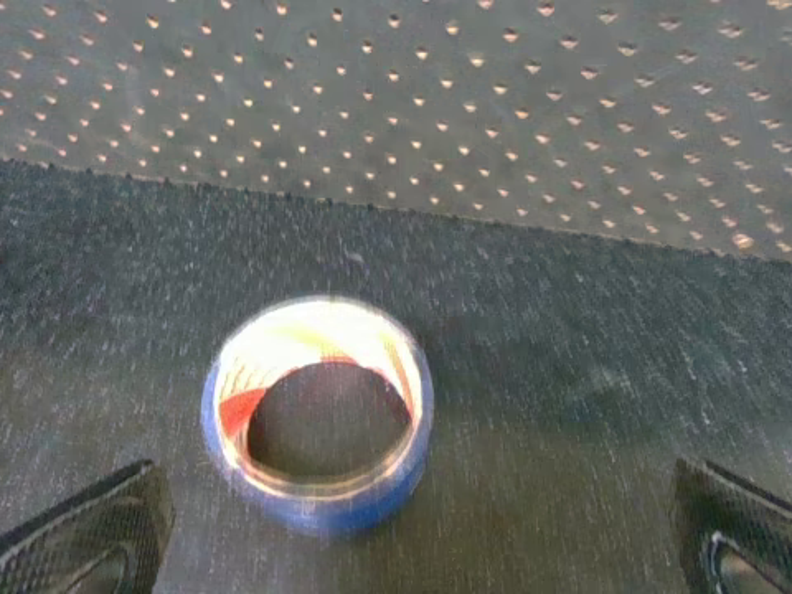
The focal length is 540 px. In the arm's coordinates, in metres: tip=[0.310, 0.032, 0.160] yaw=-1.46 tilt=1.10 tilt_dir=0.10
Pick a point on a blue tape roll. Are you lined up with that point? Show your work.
Blue tape roll: at (322, 494)
Going straight down, the gripper lands at: (409, 583)
Offset right in the image ≈ -0.033 m
Offset up in the image ≈ 0.023 m
Image right, in the arm's axes = (cos(yaw), sin(yaw)) = (cos(-1.46), sin(-1.46)) = (0.111, -0.994)
Image up, in the arm's axes = (-sin(yaw), cos(yaw)) = (0.994, 0.111)
Move = offset right · image right + offset up · image up = -0.033 · (0.111, -0.994) + 0.023 · (0.994, 0.111) = (0.019, 0.035) m
Goal = tip + move = (0.310, 0.032) + (0.019, 0.035) = (0.329, 0.067) m
Distance to move = √(0.019² + 0.035²) = 0.040 m
Lined up (within 0.02 m)? 0.040 ≥ 0.02, so no
